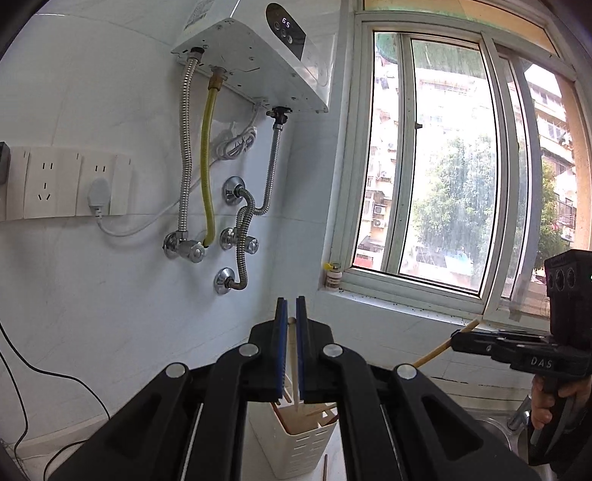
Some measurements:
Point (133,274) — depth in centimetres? 30.8 centimetres
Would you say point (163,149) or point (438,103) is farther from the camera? point (438,103)
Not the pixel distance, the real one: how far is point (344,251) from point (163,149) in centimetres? 54.5 centimetres
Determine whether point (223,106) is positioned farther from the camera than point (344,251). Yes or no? no
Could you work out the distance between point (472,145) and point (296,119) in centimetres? 55.8 centimetres
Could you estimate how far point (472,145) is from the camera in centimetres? 52.2 centimetres
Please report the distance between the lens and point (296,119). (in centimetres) 64.7 centimetres
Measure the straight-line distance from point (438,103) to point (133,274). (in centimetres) 91.5 centimetres
